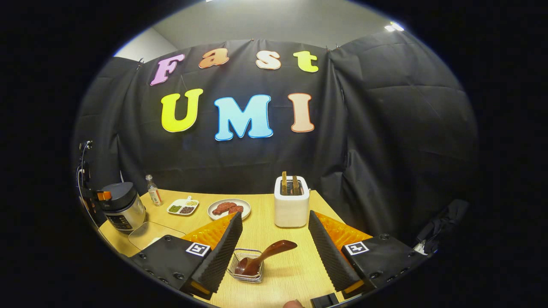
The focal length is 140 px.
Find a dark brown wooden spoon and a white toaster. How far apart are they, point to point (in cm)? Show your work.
Dark brown wooden spoon: pixel (263, 256), depth ≈ 19.8 cm
White toaster: pixel (291, 207), depth ≈ 43.6 cm
Difference across the image ≈ 8.0 cm
Depth difference = 43.6 - 19.8 = 23.8 cm
Total distance = √(difference across the image² + depth difference²) = √(8.0² + 23.8²) = 25.1 cm
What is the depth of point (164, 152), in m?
0.73
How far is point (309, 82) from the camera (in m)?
0.93
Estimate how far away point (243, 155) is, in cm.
88.5
